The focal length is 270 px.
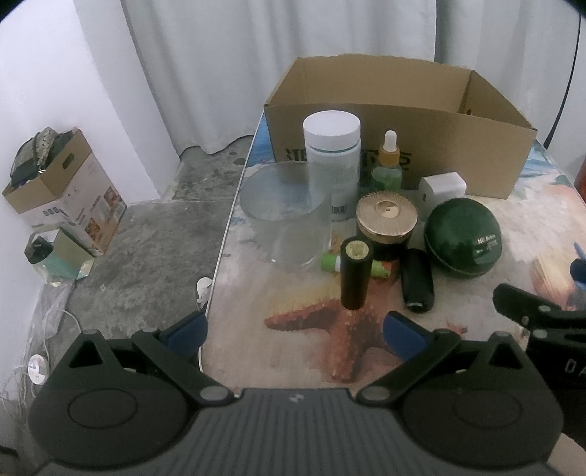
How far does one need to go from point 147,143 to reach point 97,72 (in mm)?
437

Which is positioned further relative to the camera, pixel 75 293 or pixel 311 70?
pixel 75 293

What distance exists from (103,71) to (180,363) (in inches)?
43.64

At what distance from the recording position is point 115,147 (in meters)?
0.903

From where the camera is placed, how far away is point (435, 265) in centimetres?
24.9

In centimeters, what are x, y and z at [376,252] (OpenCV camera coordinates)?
(7.9, 0.5, 24.7)

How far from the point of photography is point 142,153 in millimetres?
991

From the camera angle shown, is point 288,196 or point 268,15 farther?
point 268,15

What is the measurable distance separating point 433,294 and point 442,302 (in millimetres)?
19

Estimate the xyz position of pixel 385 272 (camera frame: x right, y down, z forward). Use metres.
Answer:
(0.087, 0.025, 0.246)

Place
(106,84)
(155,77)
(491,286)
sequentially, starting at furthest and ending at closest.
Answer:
(155,77)
(106,84)
(491,286)

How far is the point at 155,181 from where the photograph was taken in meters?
1.108

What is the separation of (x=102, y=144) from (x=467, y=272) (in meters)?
1.261

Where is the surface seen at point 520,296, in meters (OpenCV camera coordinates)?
(0.128, 0.028, 0.109)

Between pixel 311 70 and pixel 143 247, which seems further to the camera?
pixel 143 247

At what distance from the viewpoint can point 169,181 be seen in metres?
1.222

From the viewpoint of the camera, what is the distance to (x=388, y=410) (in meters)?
0.051

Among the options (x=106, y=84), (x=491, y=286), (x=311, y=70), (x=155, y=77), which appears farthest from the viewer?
(x=155, y=77)

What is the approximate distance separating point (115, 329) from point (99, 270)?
0.335 meters

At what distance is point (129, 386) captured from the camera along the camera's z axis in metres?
0.053

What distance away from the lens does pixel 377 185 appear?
0.847ft

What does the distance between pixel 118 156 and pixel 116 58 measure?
432mm

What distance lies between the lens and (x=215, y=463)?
38 mm
